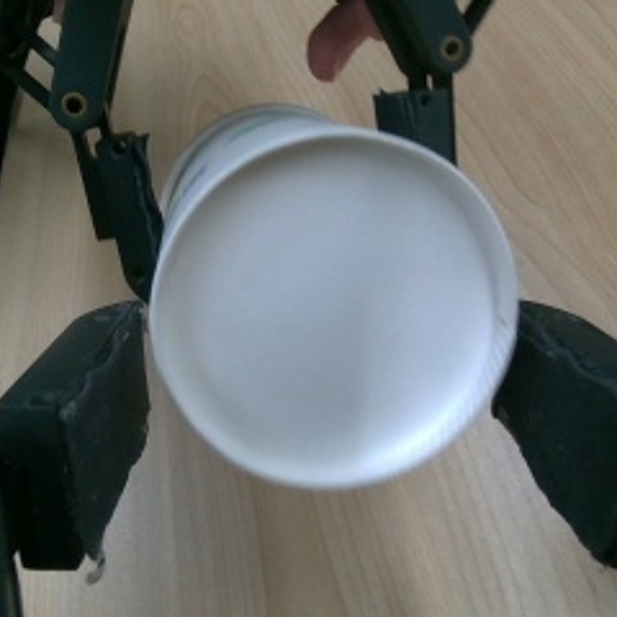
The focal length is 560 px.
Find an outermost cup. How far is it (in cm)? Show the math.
Position in the image: (335, 302)
Opposite edges: (155, 280), (515, 322)
Size in pixels = √((515 − 155)² + (322 − 280)²) = 362 px
Real size ≈ 5.0 cm
Depth = focal length × real size / size in pixels = 560 × 5.0 / 362 = 7.7 cm
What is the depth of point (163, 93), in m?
0.334
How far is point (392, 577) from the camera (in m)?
0.165
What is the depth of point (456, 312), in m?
0.077
